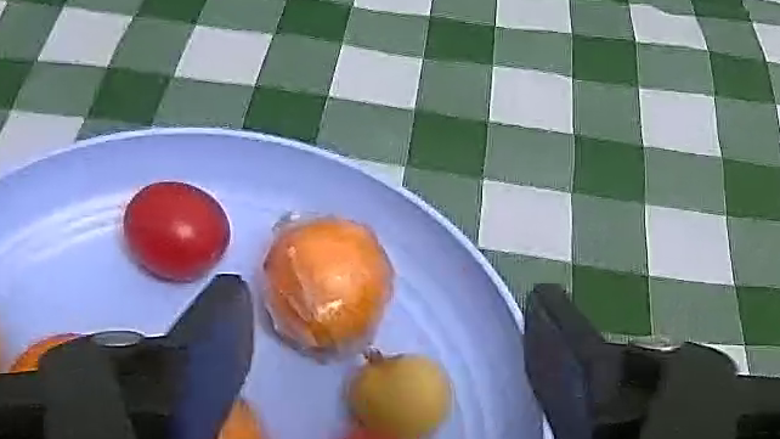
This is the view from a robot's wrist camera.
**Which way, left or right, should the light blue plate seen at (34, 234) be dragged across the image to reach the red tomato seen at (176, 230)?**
Right

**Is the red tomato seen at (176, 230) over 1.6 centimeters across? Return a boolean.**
True

